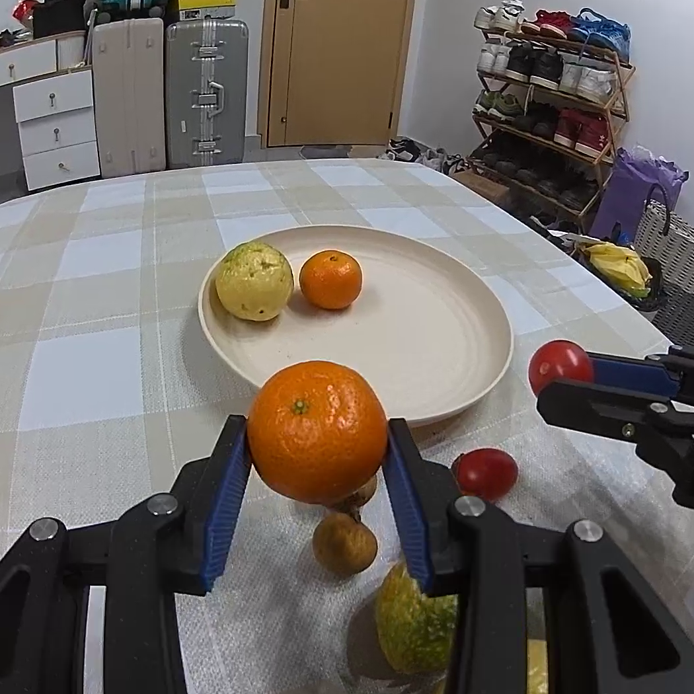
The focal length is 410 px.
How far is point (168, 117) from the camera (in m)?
1.410
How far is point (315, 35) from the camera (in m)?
1.701
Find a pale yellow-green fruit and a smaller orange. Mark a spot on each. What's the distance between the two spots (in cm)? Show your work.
Pale yellow-green fruit: pixel (254, 281), depth ≈ 26.5 cm
Smaller orange: pixel (330, 279), depth ≈ 29.5 cm
Difference in the image plane ≈ 5.1 cm
Depth difference = 29.5 − 26.5 = 3.0 cm
Distance = √(difference in the image plane² + depth difference²) = √(5.1² + 3.0²) = 5.9 cm
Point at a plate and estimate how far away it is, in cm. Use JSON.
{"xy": [432, 384], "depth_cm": 26.1}
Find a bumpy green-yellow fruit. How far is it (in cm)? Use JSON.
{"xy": [412, 628], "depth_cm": 11.3}
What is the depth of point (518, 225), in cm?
51.8
